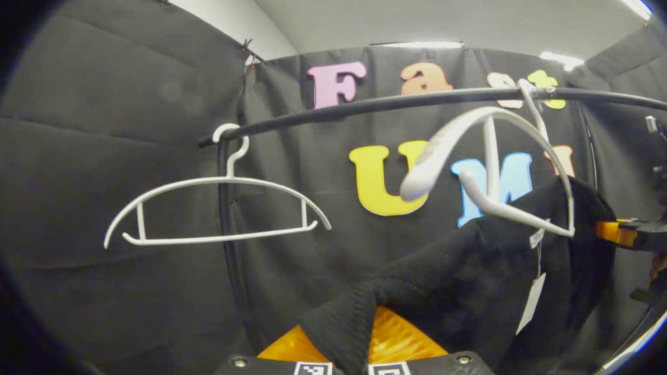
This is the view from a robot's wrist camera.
Q1. Looking at this photo, is pixel [147, 213] farther from the camera than pixel [532, 162]? Yes or no?
A1. no

Q2. Is pixel [440, 52] or pixel [493, 36] the nearer one?
A2. pixel [440, 52]

Q3. What's the range from the camera to pixel [334, 137]?
A3. 104.6 cm

Q4. Tell me the distance from the viewpoint to pixel [399, 53].
A4. 105.0 cm

